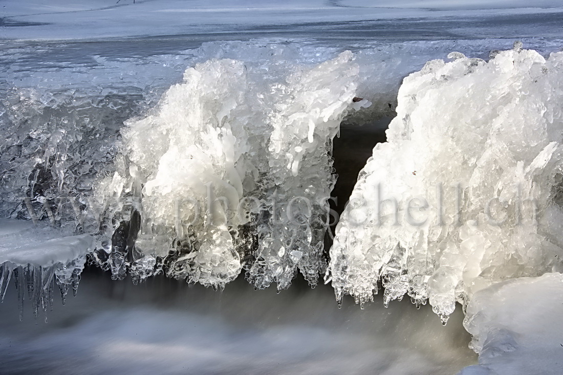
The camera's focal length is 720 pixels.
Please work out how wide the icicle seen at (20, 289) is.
1.1 centimeters.
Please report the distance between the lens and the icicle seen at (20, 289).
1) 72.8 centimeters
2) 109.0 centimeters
2) 109.0 centimeters
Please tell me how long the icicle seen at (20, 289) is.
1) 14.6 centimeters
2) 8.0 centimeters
2) 8.0 centimeters
